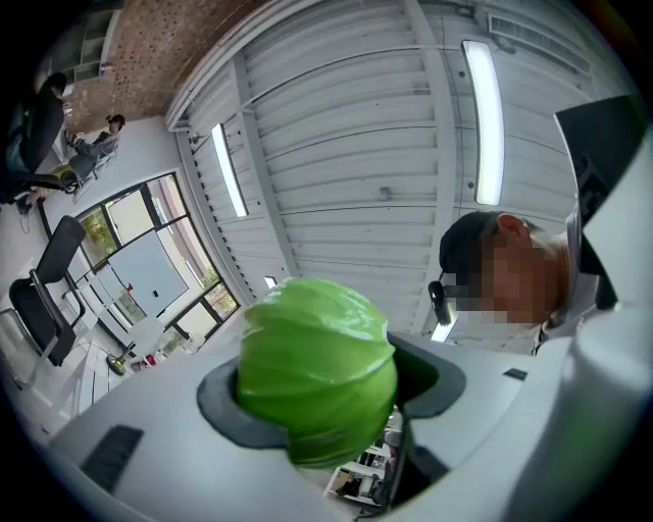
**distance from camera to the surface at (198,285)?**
approx. 273.6 centimetres

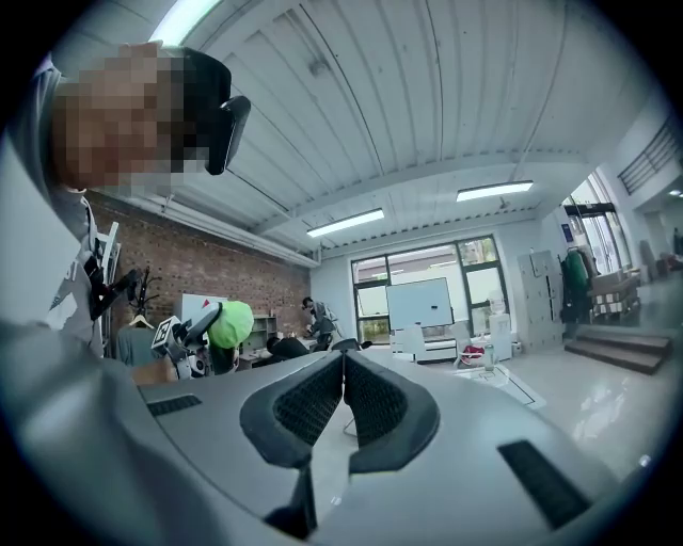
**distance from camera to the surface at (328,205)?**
approx. 202.1 centimetres

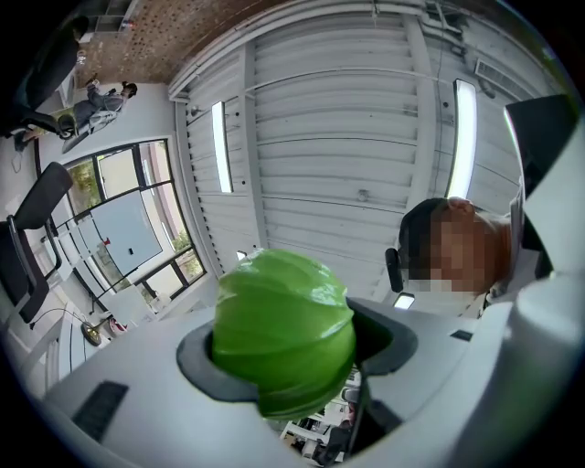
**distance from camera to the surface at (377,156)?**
approx. 113.9 centimetres

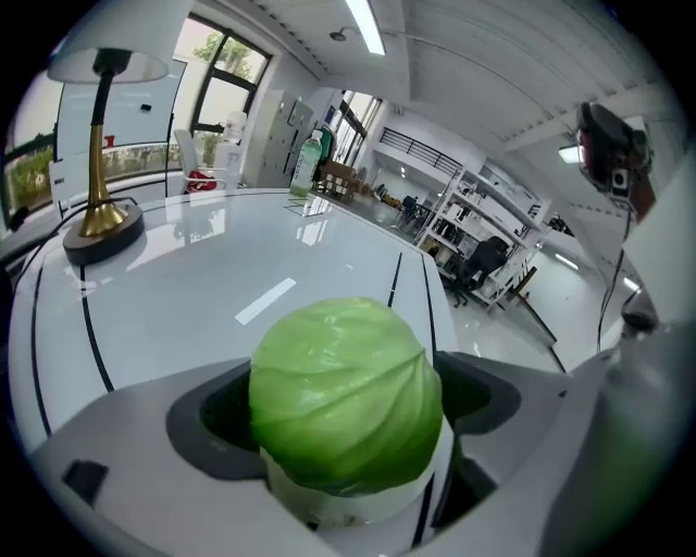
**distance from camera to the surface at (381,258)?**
approx. 35.9 centimetres

